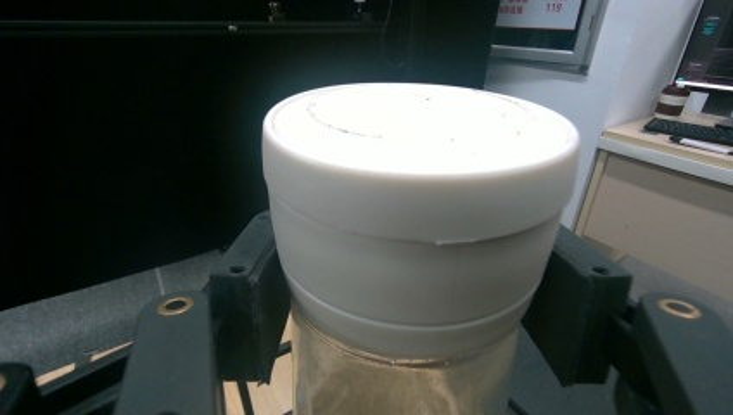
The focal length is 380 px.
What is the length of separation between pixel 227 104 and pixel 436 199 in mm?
1328

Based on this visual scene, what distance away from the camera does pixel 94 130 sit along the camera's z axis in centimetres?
108.3

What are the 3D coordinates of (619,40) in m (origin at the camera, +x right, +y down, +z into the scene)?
(0.781, -0.512, 1.146)

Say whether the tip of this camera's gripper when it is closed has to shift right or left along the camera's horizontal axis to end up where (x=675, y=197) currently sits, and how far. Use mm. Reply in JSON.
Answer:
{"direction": "right", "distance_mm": 953}

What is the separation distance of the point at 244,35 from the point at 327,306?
4.283ft

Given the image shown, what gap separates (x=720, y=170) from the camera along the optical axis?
40.98 inches

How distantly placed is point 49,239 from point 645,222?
191.0 cm

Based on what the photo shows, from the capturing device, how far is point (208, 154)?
1289mm

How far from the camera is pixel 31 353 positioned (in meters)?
1.289

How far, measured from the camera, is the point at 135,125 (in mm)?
1133

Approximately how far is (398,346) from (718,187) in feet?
4.674

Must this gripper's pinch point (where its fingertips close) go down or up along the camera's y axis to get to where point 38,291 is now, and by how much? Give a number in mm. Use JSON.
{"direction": "down", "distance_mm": 263}

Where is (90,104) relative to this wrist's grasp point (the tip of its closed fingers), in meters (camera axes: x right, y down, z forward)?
(-0.786, -0.296, 0.941)

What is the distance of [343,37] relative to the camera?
53.39 inches

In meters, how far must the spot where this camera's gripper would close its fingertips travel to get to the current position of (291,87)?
1.326

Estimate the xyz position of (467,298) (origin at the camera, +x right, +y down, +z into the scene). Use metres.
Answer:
(0.017, 0.015, 0.063)

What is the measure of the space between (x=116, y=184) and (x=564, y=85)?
1.533 m

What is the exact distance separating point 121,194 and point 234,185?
0.354 metres

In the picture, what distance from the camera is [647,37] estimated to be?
1.173m

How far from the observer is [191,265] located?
173.0 centimetres

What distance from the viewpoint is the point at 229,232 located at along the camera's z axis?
146.4 cm

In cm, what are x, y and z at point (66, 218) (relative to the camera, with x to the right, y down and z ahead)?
(-91.9, 3.6, 114.5)
